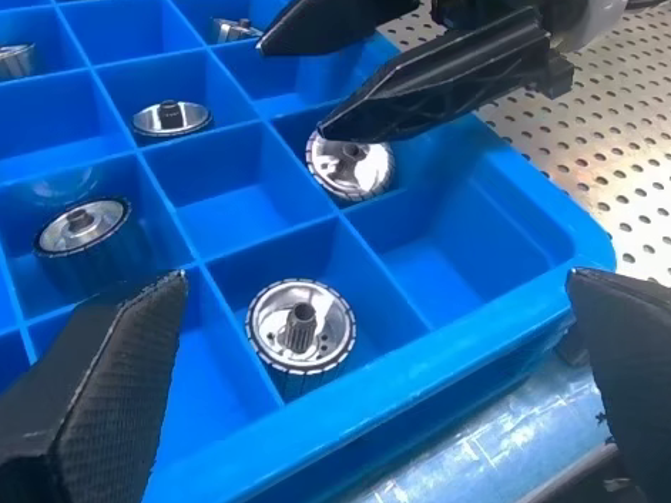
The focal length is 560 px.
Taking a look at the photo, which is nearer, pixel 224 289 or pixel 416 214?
pixel 224 289

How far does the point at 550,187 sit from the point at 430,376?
9.7 cm

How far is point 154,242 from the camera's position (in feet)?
0.700

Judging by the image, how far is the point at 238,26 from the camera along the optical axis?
28.8cm

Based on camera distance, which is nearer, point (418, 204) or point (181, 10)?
point (418, 204)

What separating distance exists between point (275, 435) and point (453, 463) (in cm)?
8.5

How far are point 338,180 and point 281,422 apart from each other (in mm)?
118

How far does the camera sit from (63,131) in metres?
0.243

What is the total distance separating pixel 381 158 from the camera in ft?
0.776

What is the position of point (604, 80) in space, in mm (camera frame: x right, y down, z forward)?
(194, -124, 404)

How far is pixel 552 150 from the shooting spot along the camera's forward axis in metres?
0.334

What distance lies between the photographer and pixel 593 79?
40.3 cm

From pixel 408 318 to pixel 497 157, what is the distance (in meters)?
0.073

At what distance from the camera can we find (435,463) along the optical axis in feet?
0.620

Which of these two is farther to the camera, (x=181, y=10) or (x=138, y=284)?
(x=181, y=10)

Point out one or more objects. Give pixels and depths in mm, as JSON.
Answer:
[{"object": "small shiny metal roller", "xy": [349, 166], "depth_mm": 232}]

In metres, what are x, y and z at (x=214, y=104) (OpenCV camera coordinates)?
(-0.057, -0.069, 0.261)

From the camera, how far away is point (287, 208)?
0.235m
